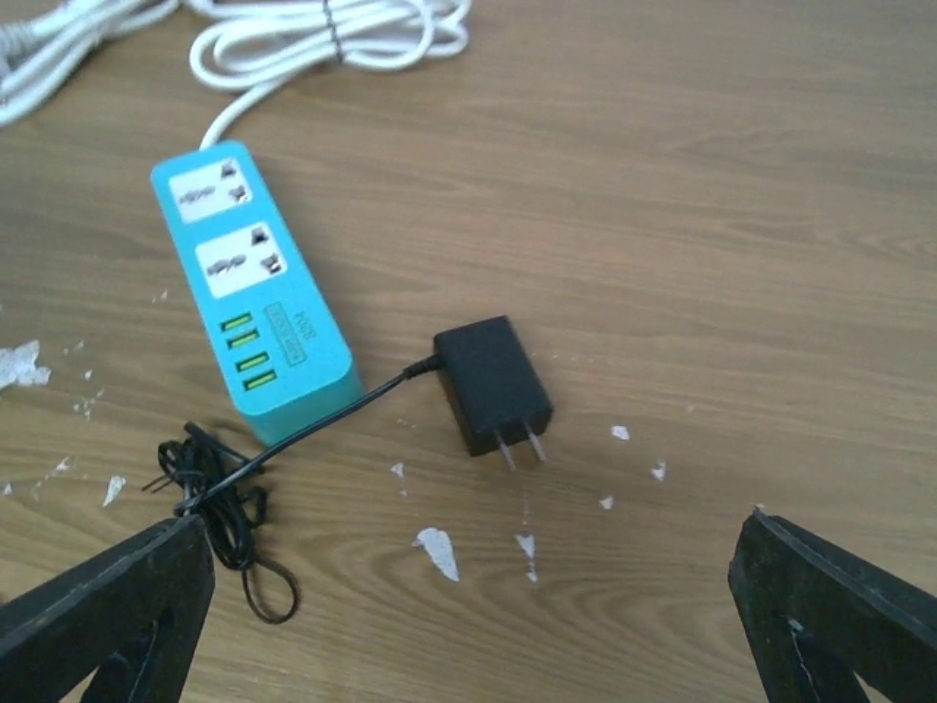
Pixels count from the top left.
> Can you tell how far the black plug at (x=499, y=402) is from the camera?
22.5 cm.
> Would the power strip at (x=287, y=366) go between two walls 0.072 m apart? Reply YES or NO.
YES.
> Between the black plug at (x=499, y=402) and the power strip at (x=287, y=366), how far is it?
8.5 cm.
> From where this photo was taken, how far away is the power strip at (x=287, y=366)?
22.7 cm.
